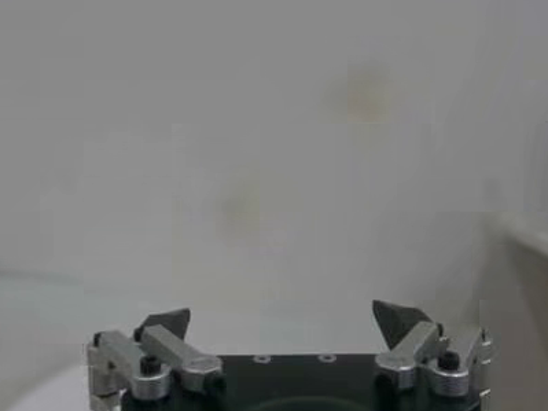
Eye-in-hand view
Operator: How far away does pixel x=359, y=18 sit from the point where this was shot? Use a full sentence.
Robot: The distance between the lens and pixel x=359, y=18 is 62 cm.
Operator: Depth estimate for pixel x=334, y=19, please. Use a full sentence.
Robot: From where the picture was taken, pixel x=334, y=19 is about 62 cm away.
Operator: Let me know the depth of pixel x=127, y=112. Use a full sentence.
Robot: The depth of pixel x=127, y=112 is 62 cm.
